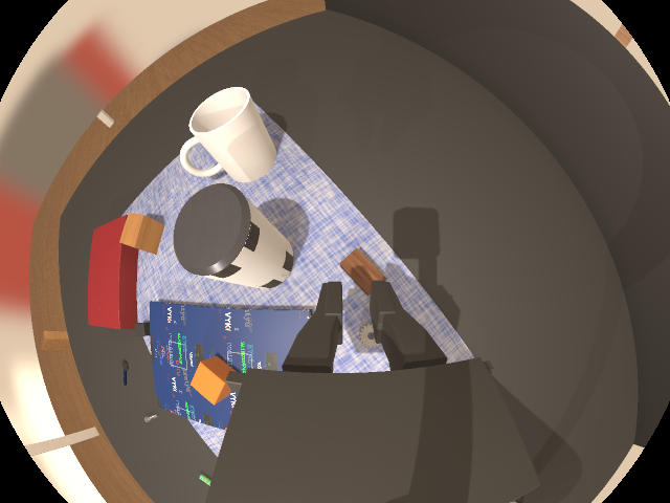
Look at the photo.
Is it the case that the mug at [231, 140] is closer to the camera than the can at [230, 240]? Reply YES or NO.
NO
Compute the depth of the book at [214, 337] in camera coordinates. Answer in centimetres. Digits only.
21.5
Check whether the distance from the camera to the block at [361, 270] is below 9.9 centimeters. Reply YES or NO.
NO
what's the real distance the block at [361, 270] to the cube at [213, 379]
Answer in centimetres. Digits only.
18.2
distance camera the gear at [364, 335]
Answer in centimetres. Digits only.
21.0
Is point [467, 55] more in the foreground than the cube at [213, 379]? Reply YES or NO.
NO
